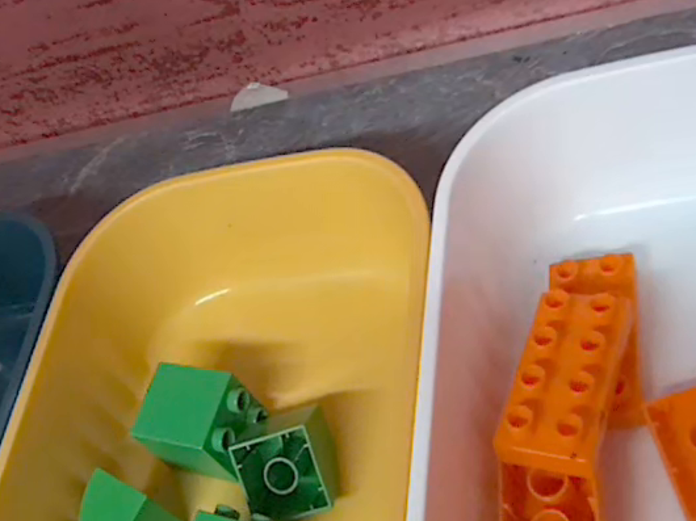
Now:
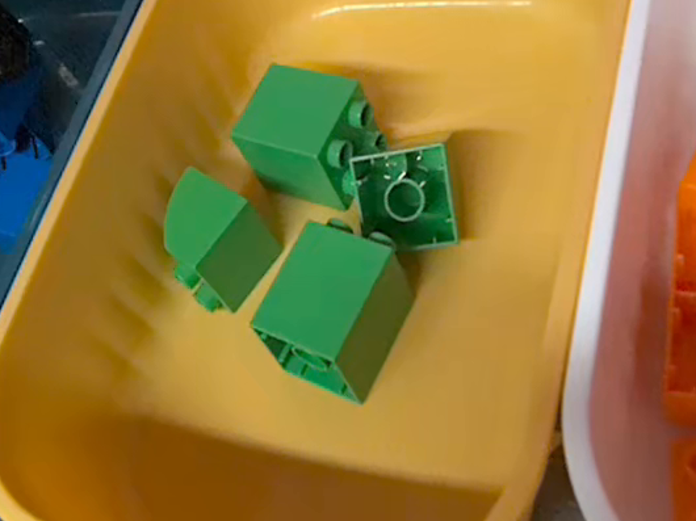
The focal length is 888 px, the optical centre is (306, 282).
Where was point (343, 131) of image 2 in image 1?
[224, 419]
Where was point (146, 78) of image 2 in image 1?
[49, 399]
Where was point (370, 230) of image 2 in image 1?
[252, 510]
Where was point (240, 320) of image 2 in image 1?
out of view
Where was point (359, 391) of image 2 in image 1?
out of view
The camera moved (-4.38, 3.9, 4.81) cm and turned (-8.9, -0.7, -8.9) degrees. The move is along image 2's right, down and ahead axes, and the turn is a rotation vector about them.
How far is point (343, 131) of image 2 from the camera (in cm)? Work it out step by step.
Same point in image 1: (224, 419)
Lens distortion: small, but non-square pixels can throw off triangulation
Depth by eye ≈ 30.2 cm
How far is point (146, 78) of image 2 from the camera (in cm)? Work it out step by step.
Same point in image 1: (49, 399)
Lens distortion: small, but non-square pixels can throw off triangulation
Depth by eye ≈ 31.0 cm
